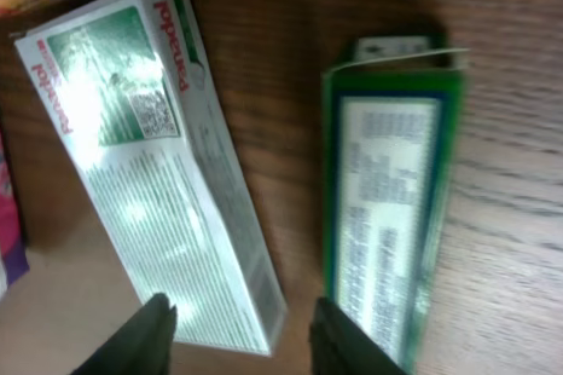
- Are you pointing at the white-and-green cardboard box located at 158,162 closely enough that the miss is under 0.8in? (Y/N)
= N.
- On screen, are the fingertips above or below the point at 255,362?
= Above.
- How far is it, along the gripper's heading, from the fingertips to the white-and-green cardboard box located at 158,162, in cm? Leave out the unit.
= 3.2
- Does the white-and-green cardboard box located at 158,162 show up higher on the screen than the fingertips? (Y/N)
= Y.
